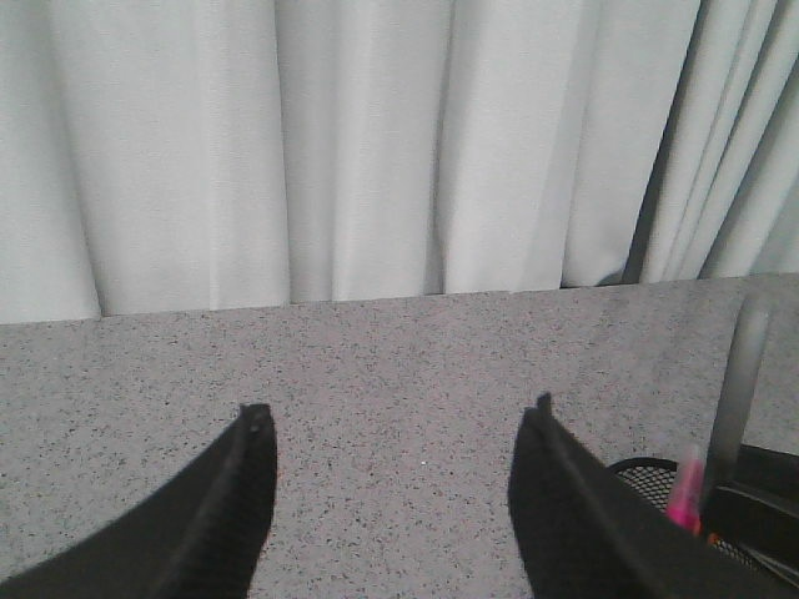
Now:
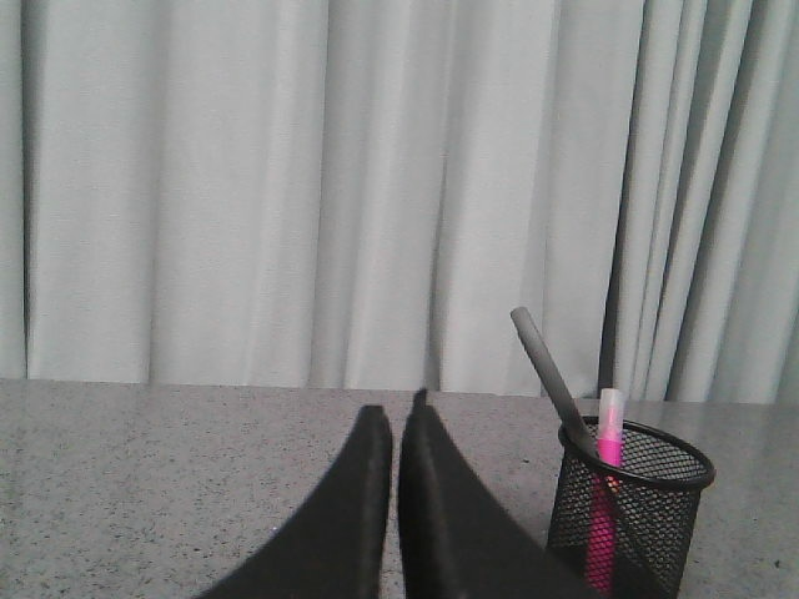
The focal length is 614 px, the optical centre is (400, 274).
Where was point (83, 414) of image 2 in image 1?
[17, 380]
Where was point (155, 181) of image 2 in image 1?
[49, 65]
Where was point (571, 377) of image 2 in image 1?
[596, 257]
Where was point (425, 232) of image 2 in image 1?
[427, 111]
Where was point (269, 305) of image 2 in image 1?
[229, 222]
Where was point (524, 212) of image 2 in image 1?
[563, 81]
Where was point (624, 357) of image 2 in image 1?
[664, 237]
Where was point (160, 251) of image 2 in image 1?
[79, 155]
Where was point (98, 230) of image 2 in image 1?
out of view
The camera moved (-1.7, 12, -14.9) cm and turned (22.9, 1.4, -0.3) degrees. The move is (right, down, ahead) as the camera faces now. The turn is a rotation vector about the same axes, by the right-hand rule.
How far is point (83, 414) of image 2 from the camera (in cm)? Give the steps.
Same point in image 1: (17, 380)
Lens distortion: small
Corrected for the turn = (17, 380) rotated by (-22.9, -1.4, 0.3) degrees = (-74, 670)
Shift in y = 670 − 414 = 256 px
Pixels from centre = 670 − 274 = 396 px
Depth = (focal length × move down − pixels from centre × move ahead) / shift = (614 × 12 − 396 × (-14.9)) / 256 = (7368 − (-5900.4)) / 256 = 13268.4 / 256 = 51.8 cm
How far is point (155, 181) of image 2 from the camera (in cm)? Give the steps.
Same point in image 1: (49, 65)
Lens distortion: small
Corrected for the turn = (49, 65) rotated by (-22.9, -1.4, 0.3) degrees = (48, 315)
Shift in y = 315 − 181 = 134 px
Pixels from centre = 315 − 274 = 41 px
Depth = (focal length × move down − pixels from centre × move ahead) / shift = (614 × 12 − 41 × (-14.9)) / 134 = (7368 − (-610.9)) / 134 = 7978.9 / 134 = 59.5 cm
